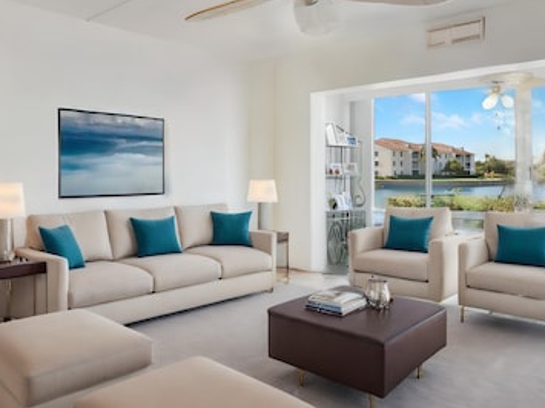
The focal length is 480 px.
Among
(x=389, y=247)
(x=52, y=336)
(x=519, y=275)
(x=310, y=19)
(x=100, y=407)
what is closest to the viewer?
(x=100, y=407)

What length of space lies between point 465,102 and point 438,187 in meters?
1.09

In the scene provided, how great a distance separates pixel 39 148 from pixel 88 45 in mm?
1156

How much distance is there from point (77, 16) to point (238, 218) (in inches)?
102

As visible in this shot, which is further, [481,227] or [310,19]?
[481,227]

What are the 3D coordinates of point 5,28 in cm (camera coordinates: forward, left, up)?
(403, 236, 155)

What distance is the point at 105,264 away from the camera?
4.12m

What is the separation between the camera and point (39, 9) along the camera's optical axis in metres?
4.24

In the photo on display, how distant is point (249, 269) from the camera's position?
4843 millimetres

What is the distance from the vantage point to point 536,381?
302 cm

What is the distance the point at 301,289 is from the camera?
5.28 m

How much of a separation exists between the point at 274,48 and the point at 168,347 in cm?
372

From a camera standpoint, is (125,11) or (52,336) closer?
(52,336)

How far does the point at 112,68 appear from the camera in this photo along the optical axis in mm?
4855

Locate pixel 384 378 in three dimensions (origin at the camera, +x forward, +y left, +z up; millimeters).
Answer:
(2497, -556, -868)

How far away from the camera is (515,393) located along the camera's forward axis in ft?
9.35

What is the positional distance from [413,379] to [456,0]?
3223 mm

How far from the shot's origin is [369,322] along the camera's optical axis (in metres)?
2.80

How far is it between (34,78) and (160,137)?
1.46 m

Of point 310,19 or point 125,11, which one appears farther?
point 125,11

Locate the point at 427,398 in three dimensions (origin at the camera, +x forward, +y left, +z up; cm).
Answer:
(278, -85, -107)

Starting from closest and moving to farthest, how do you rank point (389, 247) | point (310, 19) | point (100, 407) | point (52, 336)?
point (100, 407)
point (52, 336)
point (310, 19)
point (389, 247)

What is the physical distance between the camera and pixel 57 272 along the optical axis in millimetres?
3461
